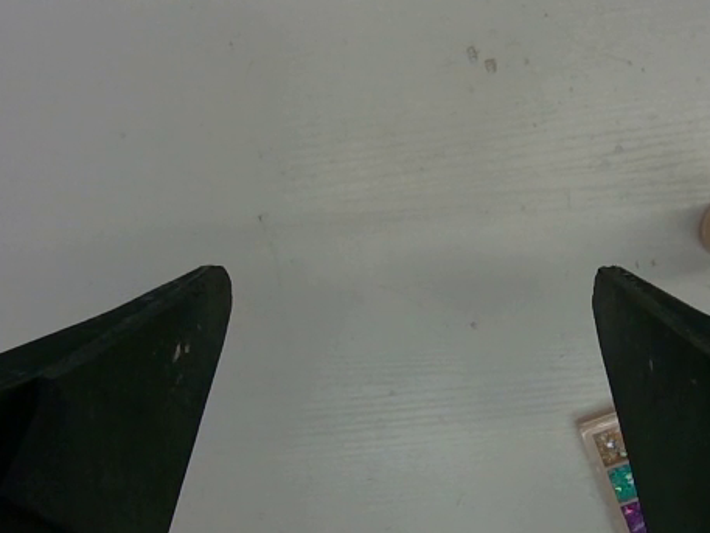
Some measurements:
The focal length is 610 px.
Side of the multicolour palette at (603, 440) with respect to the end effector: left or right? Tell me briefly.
Hmm, right.
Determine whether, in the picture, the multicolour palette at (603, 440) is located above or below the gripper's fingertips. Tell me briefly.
In the picture, the multicolour palette at (603, 440) is below the gripper's fingertips.
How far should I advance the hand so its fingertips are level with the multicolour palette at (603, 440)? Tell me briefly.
Close to 21 mm.
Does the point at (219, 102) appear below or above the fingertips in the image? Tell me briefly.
The point at (219, 102) appears above the fingertips in the image.
